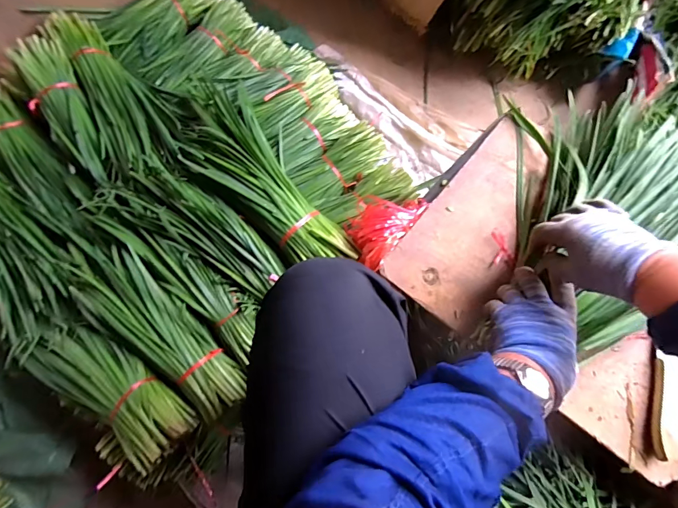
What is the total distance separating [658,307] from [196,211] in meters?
0.59

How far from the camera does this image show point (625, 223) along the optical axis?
0.41 meters

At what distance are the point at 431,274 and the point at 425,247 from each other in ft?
0.14

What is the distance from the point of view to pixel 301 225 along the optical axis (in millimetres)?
611

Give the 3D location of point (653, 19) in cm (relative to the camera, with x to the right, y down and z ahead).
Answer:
(68.3, -51.1, 85.5)

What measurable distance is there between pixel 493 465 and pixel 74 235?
27.07 inches

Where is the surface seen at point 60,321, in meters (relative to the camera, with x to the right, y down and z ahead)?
(-0.454, 0.110, 0.607)

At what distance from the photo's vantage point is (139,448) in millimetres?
522

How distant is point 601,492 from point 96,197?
37.73 inches

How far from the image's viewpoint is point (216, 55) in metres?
0.81

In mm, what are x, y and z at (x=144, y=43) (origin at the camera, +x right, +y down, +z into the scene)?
(-414, -446, 793)

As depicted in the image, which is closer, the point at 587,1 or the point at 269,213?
the point at 269,213

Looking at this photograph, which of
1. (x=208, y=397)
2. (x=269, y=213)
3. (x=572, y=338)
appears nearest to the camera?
(x=572, y=338)

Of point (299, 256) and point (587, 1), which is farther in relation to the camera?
point (587, 1)

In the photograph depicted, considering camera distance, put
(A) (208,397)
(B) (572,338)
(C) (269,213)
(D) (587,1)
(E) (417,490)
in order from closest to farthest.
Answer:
(E) (417,490) → (B) (572,338) → (A) (208,397) → (C) (269,213) → (D) (587,1)

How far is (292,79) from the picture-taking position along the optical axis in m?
0.80

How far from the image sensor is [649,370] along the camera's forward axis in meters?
0.51

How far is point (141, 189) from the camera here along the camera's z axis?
0.63m

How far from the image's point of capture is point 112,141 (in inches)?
26.15

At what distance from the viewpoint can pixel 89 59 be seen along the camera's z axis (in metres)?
0.70

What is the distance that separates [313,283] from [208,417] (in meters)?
0.35

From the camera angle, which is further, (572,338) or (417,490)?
(572,338)

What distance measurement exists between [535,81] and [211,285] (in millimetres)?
865
